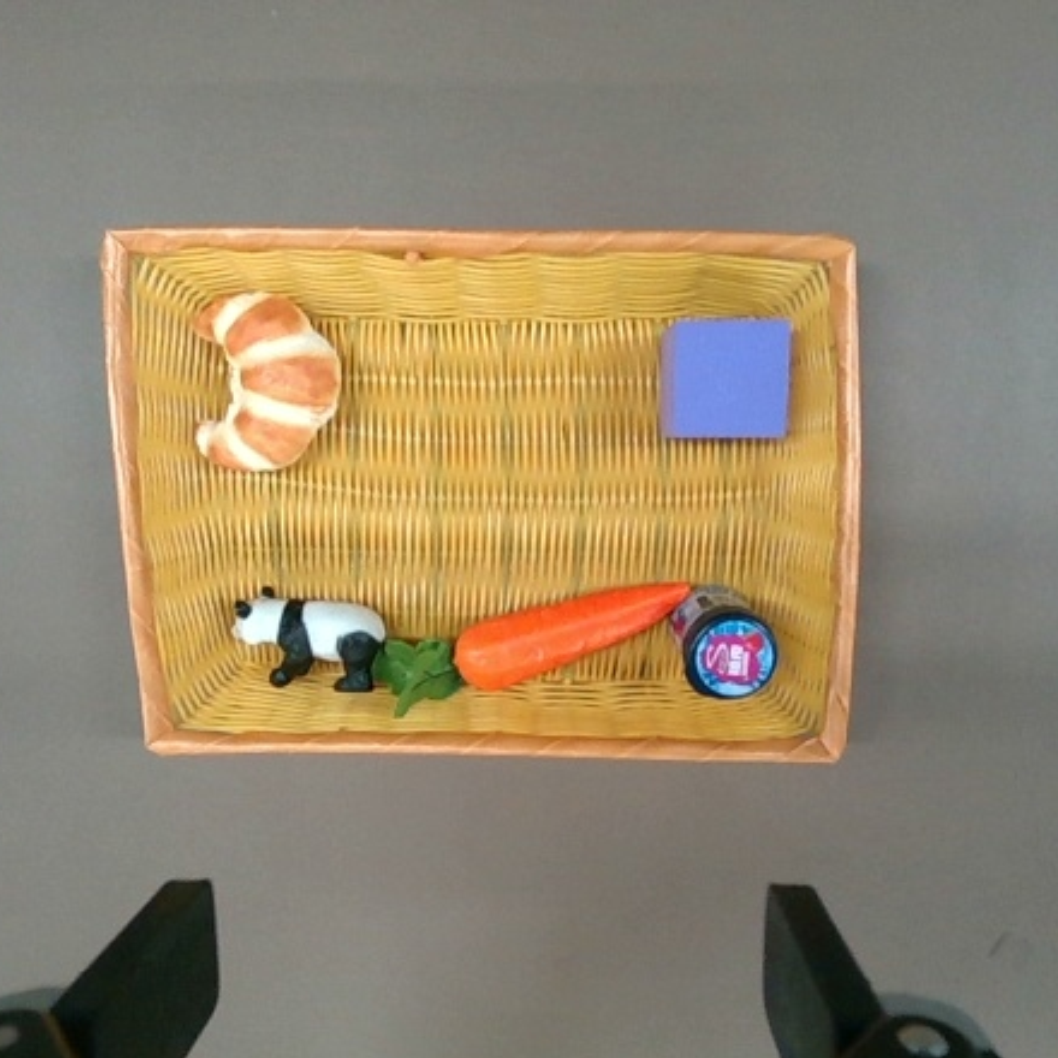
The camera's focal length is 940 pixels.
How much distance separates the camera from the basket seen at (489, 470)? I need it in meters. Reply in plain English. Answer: The basket seen at (489, 470) is at a depth of 0.562 meters.
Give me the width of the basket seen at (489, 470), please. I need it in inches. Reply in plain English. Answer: Edge to edge, the basket seen at (489, 470) spans 11.0 inches.
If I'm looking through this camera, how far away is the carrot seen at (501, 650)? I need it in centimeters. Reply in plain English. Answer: In this image, the depth of the carrot seen at (501, 650) is roughly 54.4 centimeters.
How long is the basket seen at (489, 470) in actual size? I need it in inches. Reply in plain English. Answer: The object referred to as the basket seen at (489, 470) is roughly 15.7 inches long.
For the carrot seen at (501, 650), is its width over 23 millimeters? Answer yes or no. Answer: yes
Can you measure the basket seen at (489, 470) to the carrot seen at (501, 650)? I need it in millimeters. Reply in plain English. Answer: The straight-line distance between the basket seen at (489, 470) and the carrot seen at (501, 650) is 109 millimeters.
